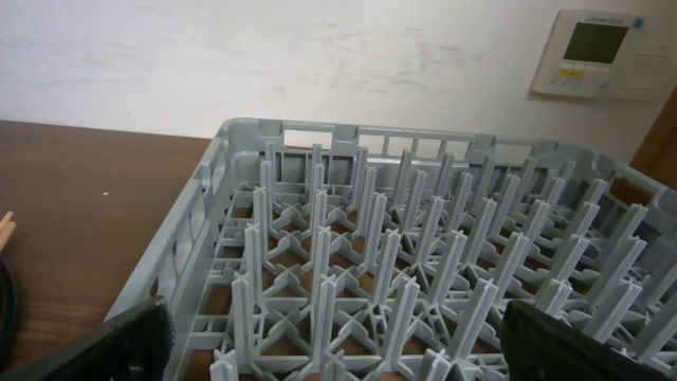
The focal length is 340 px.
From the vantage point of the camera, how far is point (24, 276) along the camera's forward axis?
0.310 meters

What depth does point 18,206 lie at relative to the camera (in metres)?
0.397

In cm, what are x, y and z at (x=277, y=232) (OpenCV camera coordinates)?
(-6.3, 4.7, 37.5)

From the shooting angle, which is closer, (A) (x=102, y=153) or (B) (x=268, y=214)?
(B) (x=268, y=214)

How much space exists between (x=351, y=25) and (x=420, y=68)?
0.132m

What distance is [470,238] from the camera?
0.359m

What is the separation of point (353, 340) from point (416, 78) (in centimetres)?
44.6

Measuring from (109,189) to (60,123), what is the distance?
0.277m

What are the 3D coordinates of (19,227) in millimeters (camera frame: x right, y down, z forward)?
(-342, 41, 368)

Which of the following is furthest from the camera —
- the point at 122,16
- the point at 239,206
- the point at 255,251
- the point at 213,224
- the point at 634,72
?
the point at 634,72

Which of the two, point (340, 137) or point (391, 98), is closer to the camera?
point (340, 137)

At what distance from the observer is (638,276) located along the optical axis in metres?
0.372

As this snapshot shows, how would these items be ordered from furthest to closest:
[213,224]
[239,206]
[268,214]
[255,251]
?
[239,206], [268,214], [213,224], [255,251]

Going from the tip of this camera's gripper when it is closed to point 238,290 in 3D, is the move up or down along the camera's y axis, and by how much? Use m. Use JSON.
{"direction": "down", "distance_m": 0.026}

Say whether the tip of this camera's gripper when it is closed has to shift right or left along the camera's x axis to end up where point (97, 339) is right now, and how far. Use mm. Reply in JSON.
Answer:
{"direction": "left", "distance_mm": 47}

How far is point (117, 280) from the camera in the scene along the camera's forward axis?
0.316 metres

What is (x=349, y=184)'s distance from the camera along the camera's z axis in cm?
47.5

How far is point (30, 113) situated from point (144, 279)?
2.034ft

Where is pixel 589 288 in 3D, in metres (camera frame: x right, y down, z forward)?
(0.264, 0.103, 0.353)

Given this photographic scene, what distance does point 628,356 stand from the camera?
28.7 cm

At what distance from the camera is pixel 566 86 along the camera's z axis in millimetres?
586

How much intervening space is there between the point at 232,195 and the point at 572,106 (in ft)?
1.965

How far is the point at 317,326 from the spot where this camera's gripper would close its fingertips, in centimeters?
15.0

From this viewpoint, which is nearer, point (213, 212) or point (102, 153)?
point (213, 212)

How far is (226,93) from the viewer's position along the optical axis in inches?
22.90

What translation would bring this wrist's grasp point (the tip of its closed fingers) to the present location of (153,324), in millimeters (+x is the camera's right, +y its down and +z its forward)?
(-46, -1, -9)

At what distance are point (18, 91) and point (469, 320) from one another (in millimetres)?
762
